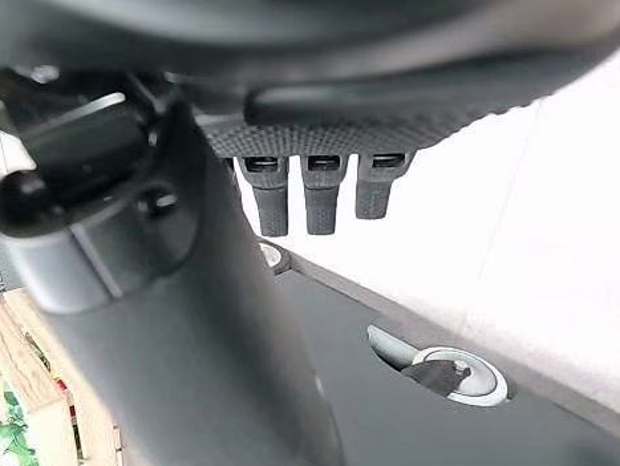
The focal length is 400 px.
Let me know whether the spot at (68,388) is farther from the camera than 30 cm.
A: No
B: Yes
B
Let me know whether the spot at (218,226) is farther from the camera than 3 cm.
A: No
B: Yes
B
Let me know whether the spot at (77,198) is farther from the camera than 10 cm.
A: No
B: Yes
A
Let me know whether the spot at (108,457) is farther from the camera than 44 cm.
A: No
B: Yes
B
Let me know whether the spot at (256,264) is farther from the camera than 10 cm.
A: Yes
B: No
B
Let me know whether the spot at (108,452) is farther from the camera than 100 cm.
A: No
B: Yes
A
Please tell me the depth of the spot at (274,392) as seen from the camera.
A: 9.4 cm
B: 13.4 cm
C: 6.6 cm
D: 4.6 cm
C
distance the spot at (256,264) and the spot at (218,226)
1.1 cm
